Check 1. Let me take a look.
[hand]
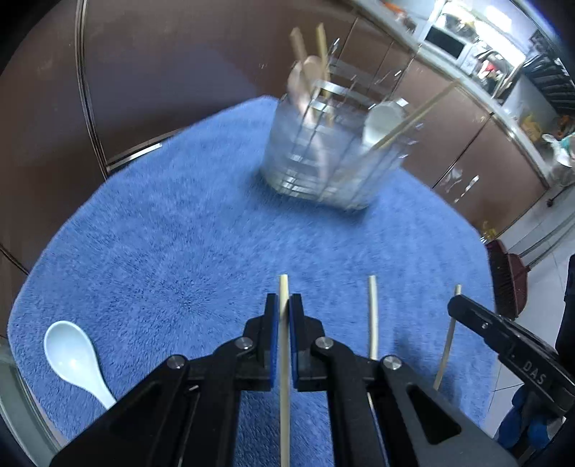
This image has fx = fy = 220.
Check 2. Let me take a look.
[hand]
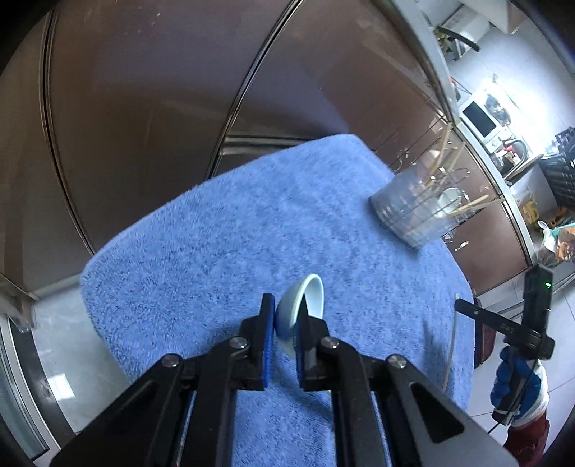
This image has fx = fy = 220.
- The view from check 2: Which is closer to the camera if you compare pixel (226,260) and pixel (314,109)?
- pixel (226,260)
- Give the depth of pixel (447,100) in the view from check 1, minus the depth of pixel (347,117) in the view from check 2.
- 206 millimetres
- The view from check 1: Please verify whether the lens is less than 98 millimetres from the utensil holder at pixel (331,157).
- nope
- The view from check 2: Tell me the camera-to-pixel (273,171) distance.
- 249 millimetres
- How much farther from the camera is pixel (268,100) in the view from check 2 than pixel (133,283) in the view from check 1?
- 137 millimetres
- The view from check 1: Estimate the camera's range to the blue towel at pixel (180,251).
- 174 millimetres
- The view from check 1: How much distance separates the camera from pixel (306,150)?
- 191 millimetres
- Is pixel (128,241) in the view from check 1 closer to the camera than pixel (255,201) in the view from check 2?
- yep
